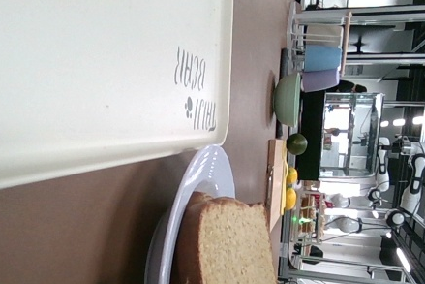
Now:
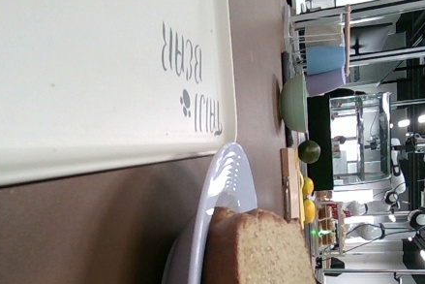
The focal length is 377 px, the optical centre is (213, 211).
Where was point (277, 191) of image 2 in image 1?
[261, 178]
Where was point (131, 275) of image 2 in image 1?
[138, 234]
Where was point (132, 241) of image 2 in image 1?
[141, 210]
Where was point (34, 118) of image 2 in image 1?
[95, 128]
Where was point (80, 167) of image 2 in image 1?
[116, 159]
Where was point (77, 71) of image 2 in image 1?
[120, 94]
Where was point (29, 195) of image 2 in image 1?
[88, 176]
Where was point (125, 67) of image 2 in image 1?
[149, 86]
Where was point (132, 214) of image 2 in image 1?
[143, 191]
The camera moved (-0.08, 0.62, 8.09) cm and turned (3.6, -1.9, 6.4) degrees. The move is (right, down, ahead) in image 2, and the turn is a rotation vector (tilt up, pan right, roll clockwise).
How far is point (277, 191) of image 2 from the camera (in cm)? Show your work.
Match in image 1: (261, 178)
Lens distortion: small
Corrected for the turn = (261, 178) rotated by (-3.6, 1.9, -6.4) degrees = (271, 196)
Disparity in x = 271 - 277 = -6 px, too small to triangulate
Estimated depth ≈ 74.2 cm
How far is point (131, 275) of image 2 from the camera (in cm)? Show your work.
Match in image 1: (138, 234)
Lens distortion: small
Corrected for the turn = (138, 234) rotated by (-3.6, 1.9, -6.4) degrees = (155, 265)
Disparity in x = 155 - 131 = 24 px
Pixels from centre = 155 - 213 = -58 px
Depth = (focal length * move right - pixels from centre * move ahead) / disparity = (377 * (-0.08) - (-58) * 8.09) / 24 = (-30.16 - (-469.22)) / 24 = 439.06 / 24 = 18.3 cm
